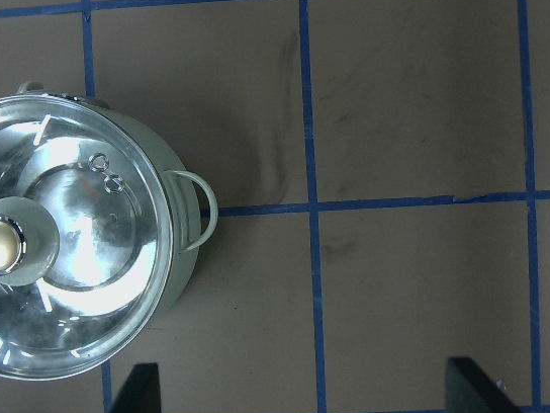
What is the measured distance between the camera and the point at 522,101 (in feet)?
1.66

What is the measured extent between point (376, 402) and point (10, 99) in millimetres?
478

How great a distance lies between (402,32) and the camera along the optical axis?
504 millimetres

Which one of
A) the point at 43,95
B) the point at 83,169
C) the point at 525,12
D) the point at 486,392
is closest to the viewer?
the point at 486,392

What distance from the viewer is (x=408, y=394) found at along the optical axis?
1.738 feet

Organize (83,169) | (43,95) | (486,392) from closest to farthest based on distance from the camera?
(486,392) < (43,95) < (83,169)

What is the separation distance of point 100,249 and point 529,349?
0.47 m

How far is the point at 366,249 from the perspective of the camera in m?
0.52

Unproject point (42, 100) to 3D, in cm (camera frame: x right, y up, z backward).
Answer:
(-19.5, 8.9, -38.6)

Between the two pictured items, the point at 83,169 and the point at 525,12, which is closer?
the point at 83,169

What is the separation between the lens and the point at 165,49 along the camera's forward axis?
0.51m

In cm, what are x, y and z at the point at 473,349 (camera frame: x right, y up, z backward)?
(22.0, -15.8, -52.5)

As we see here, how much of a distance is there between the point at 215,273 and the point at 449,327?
0.27 metres

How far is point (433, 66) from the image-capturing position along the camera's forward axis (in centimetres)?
50.6

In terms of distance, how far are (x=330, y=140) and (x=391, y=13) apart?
0.498 ft

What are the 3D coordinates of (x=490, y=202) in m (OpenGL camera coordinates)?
(0.236, 0.004, -0.514)

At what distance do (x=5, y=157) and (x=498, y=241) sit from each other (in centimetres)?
51.1

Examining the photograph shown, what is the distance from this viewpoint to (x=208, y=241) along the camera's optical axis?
0.52m

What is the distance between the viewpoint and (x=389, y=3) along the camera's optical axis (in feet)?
1.65

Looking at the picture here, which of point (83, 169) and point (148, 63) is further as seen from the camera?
point (148, 63)

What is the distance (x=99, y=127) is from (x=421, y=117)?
33.1 centimetres

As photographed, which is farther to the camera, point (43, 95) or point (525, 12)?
point (525, 12)

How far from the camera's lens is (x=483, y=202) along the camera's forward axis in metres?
0.51
